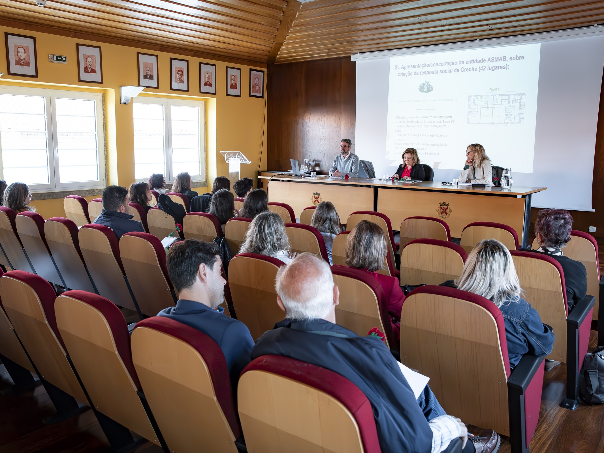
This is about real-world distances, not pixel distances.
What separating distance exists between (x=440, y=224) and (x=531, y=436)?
1.96 metres

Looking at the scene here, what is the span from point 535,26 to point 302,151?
496cm

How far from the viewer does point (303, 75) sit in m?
10.1

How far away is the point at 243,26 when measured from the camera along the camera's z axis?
7938mm

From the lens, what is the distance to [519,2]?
20.1 feet

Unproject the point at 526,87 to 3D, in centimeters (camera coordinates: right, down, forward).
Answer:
(346, -214, 746)

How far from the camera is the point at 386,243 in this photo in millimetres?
2678

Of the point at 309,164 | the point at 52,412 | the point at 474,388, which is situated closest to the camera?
the point at 474,388

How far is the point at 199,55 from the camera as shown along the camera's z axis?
9.12 meters

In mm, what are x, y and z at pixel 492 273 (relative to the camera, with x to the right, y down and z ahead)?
(825, 206, 2095)

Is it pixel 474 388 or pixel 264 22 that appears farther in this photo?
pixel 264 22

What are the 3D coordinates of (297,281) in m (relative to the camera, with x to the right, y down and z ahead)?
(-0.02, 0.18, 1.55)

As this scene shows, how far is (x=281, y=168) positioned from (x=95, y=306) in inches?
362

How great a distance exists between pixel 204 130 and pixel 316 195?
3795 mm

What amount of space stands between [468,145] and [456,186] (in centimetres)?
237

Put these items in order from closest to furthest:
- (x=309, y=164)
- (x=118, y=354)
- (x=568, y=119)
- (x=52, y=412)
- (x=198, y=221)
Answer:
(x=118, y=354) < (x=52, y=412) < (x=198, y=221) < (x=568, y=119) < (x=309, y=164)

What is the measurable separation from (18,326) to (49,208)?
6190 millimetres

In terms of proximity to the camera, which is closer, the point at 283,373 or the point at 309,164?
the point at 283,373

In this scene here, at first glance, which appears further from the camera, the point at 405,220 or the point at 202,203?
the point at 202,203

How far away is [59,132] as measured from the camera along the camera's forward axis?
25.3 feet

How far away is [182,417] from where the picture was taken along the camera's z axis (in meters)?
1.60

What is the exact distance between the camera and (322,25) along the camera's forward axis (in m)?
7.74

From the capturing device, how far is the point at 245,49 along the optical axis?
9.16 meters
